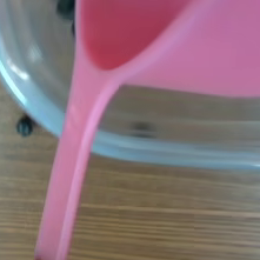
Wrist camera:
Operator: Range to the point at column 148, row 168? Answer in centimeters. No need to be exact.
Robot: 21 centimeters
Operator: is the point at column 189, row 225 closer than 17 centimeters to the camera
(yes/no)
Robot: No
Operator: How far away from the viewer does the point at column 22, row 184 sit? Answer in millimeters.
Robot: 220 millimeters
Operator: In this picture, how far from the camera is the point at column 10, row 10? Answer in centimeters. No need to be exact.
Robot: 9 centimeters
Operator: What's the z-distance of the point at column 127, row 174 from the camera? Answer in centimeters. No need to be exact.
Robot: 21 centimeters
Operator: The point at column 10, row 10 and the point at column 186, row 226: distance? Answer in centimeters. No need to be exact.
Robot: 18 centimeters
